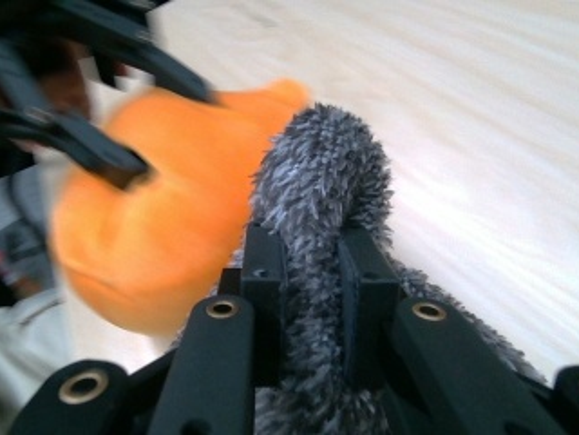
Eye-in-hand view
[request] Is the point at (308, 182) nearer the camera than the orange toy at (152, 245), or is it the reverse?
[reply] The point at (308, 182)
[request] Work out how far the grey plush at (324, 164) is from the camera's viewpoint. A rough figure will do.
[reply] ~94 mm
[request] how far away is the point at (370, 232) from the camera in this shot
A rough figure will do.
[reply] ~99 mm
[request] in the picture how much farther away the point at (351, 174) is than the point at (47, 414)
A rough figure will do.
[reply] ~50 mm
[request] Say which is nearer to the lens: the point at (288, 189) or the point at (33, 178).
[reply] The point at (288, 189)
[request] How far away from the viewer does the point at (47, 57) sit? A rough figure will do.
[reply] ~192 mm
